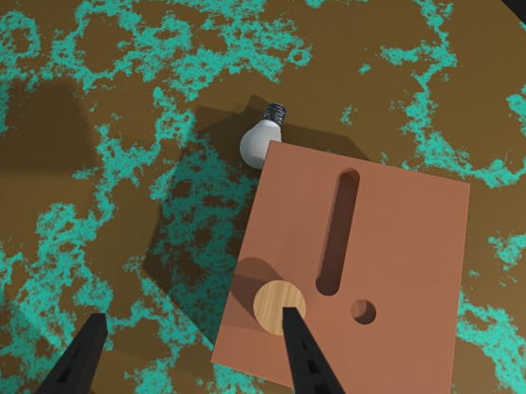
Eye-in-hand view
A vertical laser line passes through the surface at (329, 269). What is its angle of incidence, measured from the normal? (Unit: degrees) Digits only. 0
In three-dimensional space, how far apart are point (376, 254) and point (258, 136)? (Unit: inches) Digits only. 4.8
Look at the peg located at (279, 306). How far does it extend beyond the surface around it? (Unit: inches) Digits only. 0.7
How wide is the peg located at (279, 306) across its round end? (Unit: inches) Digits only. 1.0
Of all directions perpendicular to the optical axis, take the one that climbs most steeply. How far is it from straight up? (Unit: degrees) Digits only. 72
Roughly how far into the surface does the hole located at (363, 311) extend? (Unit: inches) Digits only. 0.2
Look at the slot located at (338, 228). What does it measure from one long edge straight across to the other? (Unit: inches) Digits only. 0.5
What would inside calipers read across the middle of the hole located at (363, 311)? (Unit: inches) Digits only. 0.5
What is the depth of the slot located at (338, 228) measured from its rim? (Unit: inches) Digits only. 0.4
